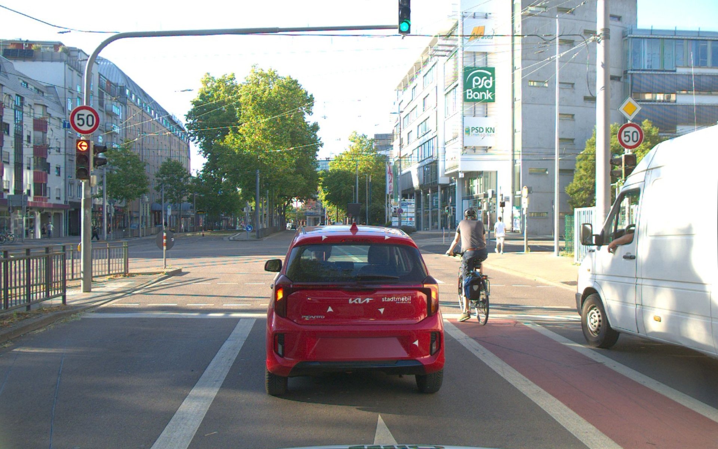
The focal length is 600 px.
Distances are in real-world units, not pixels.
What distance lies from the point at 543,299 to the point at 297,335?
894 centimetres

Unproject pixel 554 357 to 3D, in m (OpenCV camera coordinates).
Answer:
(2.19, 1.50, 6.99)

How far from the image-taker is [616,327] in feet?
25.0

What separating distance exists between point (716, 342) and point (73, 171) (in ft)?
279

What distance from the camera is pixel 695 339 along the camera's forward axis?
5963 millimetres

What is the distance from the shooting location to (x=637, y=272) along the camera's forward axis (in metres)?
6.99

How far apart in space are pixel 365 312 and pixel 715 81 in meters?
73.6

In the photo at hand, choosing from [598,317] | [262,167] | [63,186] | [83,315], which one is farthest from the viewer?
[63,186]

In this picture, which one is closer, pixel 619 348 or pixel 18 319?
pixel 619 348

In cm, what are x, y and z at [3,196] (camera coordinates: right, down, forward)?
(-3480, -221, 5813)

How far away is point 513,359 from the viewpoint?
7.02 meters

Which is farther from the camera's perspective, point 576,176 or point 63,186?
point 63,186

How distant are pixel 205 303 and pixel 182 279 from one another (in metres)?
5.01

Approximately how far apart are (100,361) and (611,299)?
613 centimetres

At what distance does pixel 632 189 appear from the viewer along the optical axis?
24.1 feet

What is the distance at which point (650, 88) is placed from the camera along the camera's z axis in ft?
214

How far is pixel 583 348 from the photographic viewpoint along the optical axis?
25.5 feet

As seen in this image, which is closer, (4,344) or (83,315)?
(4,344)

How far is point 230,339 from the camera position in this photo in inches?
313

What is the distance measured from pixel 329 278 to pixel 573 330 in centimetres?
536

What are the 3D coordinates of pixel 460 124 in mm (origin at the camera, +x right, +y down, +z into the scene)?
(10620, -10103, 66728)

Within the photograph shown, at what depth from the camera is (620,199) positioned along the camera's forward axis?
763 cm

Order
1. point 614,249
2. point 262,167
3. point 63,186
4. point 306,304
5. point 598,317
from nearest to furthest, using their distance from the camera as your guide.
1. point 306,304
2. point 614,249
3. point 598,317
4. point 262,167
5. point 63,186
